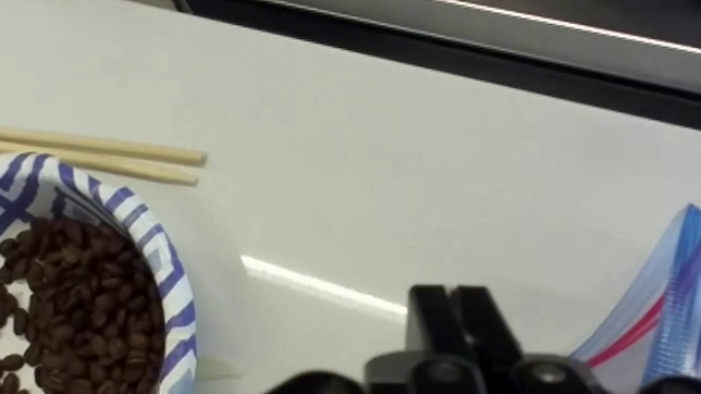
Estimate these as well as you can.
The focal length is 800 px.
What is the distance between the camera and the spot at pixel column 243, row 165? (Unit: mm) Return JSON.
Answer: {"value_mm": 344}
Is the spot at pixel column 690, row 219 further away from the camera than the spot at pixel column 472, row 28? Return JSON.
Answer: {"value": false}
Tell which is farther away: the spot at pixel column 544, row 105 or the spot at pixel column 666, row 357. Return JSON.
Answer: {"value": "spot at pixel column 544, row 105"}
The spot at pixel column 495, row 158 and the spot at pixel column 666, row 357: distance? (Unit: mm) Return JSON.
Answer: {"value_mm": 118}
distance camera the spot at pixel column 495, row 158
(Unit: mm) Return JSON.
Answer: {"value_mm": 320}
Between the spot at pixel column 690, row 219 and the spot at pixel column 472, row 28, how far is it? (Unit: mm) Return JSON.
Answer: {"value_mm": 145}
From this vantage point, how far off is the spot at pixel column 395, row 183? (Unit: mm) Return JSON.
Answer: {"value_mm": 329}
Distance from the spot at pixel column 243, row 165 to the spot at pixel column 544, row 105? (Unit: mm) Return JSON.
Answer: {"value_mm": 126}
